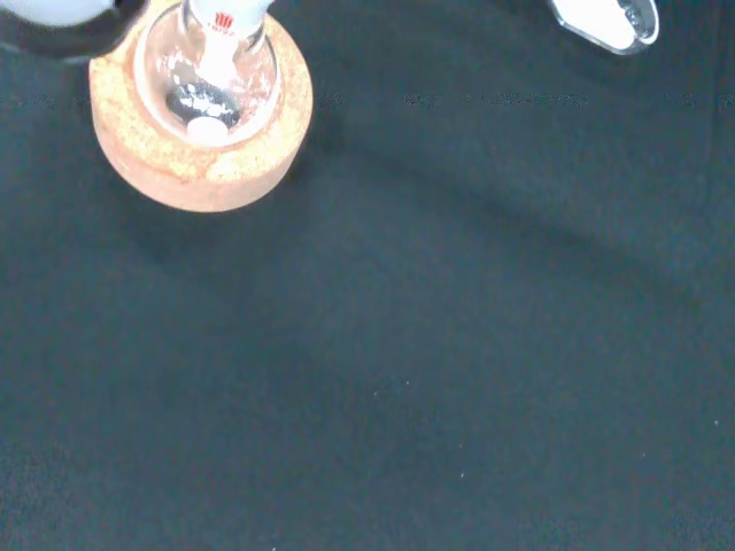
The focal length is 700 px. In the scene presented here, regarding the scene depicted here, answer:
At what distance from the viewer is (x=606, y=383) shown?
313 mm

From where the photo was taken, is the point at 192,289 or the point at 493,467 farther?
the point at 493,467

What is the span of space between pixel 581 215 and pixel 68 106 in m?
0.23

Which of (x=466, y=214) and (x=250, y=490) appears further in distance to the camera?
(x=466, y=214)

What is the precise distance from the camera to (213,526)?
0.24 metres

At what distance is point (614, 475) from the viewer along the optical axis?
30.2 cm

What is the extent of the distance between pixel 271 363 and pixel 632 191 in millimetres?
198

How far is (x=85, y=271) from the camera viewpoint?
0.25 metres

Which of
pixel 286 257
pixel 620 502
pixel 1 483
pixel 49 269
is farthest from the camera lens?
pixel 620 502

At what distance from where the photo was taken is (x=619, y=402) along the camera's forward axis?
1.025ft

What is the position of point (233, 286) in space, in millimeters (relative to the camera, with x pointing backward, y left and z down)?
(-268, 52, 4)

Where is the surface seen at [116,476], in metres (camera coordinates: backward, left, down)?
(-0.238, 0.086, 0.068)

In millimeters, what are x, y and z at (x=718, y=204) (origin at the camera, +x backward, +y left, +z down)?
(-362, -177, -37)

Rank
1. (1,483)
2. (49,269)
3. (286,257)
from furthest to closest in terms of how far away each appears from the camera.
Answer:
(286,257), (49,269), (1,483)

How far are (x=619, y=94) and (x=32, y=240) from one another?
28.0cm

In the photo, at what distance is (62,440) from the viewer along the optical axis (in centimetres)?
23.6

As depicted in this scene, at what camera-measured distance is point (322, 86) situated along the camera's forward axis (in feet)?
0.99

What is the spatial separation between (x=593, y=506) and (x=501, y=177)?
148 millimetres

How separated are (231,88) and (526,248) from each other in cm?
14.8

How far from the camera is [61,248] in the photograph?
0.824 ft

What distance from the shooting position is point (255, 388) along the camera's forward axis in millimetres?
261

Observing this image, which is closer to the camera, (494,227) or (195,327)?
(195,327)

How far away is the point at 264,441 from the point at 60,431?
69mm
